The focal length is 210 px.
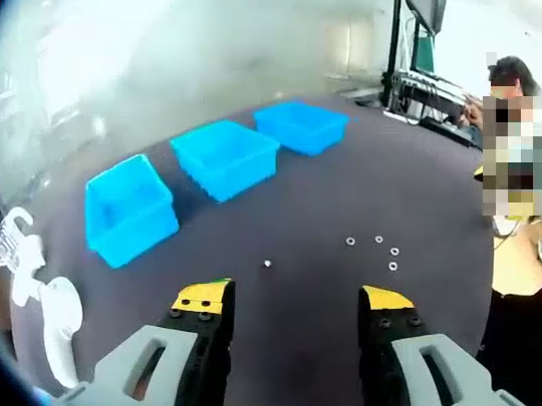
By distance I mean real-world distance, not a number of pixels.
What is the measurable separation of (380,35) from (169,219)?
1.506 m

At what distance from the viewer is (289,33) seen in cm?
56.4

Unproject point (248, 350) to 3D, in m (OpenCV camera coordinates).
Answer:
(-0.022, 0.120, 0.144)

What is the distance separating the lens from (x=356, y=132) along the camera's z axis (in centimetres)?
44.9

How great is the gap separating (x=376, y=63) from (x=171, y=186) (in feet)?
4.564

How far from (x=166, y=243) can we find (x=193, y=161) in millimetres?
114

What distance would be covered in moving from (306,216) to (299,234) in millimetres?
31

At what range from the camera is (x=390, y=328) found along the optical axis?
0.202 ft

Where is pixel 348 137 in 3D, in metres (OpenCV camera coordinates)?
(0.168, -0.143, 0.429)

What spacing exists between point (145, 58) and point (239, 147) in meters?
0.339

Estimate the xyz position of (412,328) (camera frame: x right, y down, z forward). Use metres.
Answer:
(0.052, 0.050, 0.058)

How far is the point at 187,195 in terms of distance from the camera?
0.296m

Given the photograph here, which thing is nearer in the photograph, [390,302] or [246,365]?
[390,302]

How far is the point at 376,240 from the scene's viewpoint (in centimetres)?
22.1

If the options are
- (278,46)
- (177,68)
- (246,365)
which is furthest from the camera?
(278,46)

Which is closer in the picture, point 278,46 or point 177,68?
point 177,68

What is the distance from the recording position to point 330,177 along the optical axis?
0.316 meters

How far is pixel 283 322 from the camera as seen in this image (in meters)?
0.162

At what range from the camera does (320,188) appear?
296 mm

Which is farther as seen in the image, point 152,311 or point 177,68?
point 177,68

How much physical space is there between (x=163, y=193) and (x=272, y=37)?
618 mm

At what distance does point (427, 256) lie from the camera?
19.4 cm

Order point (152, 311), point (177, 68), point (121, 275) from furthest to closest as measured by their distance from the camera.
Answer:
point (177, 68)
point (121, 275)
point (152, 311)
